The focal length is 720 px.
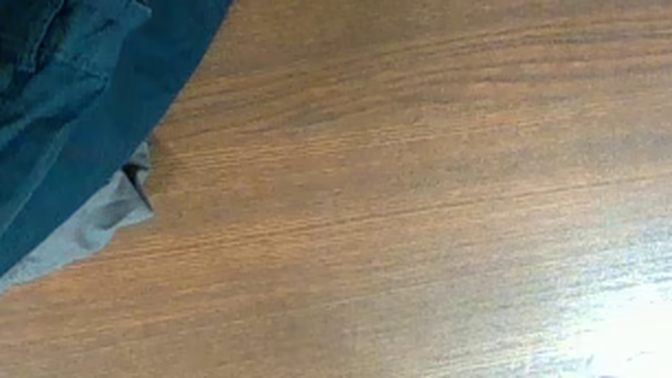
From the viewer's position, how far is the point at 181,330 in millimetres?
419

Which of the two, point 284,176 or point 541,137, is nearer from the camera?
point 284,176

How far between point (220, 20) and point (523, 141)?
7.98 inches

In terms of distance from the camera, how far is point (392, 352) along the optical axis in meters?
0.451

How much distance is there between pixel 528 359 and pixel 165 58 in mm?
293

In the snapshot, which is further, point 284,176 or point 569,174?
point 569,174

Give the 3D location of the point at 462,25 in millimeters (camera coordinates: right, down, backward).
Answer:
(76, -101, -447)

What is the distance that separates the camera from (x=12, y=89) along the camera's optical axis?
277mm

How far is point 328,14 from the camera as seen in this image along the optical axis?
1.402ft

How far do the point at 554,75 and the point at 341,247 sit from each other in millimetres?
171

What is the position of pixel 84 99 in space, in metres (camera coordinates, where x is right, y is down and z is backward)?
(-0.107, -0.038, -0.291)

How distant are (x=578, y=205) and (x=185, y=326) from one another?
257 mm

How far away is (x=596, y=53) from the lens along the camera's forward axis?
0.469 meters

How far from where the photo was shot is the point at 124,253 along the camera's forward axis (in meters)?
0.408

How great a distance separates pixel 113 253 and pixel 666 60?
367mm

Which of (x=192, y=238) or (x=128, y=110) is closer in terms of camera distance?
(x=128, y=110)

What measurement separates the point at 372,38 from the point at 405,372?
206 mm

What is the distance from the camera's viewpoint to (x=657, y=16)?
1.567 feet

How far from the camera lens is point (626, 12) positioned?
0.472m

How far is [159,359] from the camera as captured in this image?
41.7cm

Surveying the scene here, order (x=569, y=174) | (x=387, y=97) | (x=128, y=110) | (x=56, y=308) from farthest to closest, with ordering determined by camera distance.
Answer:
(x=569, y=174)
(x=387, y=97)
(x=56, y=308)
(x=128, y=110)

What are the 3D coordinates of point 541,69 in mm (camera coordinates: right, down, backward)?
(126, -75, -461)

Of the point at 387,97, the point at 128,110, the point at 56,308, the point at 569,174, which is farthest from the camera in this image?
the point at 569,174
